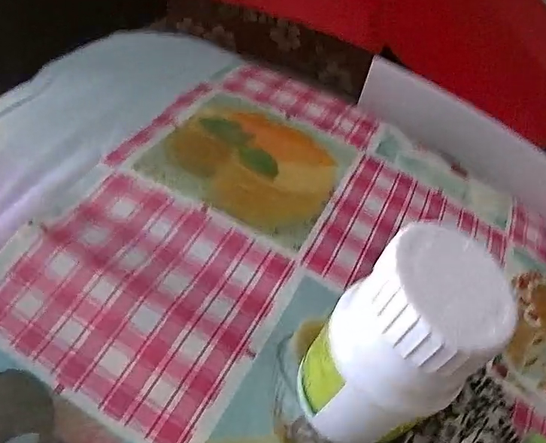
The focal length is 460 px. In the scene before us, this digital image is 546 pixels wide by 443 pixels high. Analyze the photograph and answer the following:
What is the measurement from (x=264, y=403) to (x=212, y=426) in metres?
0.027

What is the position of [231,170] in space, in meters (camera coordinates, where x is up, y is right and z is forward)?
(0.033, -0.026, 0.295)

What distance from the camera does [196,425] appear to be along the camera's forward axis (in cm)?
18.6

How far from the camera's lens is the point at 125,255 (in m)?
0.234

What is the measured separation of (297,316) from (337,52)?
40.6 centimetres

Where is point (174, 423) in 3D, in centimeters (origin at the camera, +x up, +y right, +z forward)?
(-8.7, -4.3, 18.3)

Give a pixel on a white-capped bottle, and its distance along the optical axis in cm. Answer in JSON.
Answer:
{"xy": [407, 340], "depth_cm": 13.3}

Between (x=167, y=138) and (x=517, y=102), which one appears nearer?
(x=167, y=138)

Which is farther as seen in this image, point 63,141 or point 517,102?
point 517,102

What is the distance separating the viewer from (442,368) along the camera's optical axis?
131mm

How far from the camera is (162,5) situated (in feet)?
1.969

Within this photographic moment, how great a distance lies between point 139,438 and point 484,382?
0.169 metres

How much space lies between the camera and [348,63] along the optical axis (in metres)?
0.542

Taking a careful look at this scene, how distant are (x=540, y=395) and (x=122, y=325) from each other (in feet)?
0.810

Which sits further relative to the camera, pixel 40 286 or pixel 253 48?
pixel 253 48

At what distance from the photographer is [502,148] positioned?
0.386m

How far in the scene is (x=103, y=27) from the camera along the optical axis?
0.543 metres

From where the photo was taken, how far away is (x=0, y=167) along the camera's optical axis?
25.9 centimetres
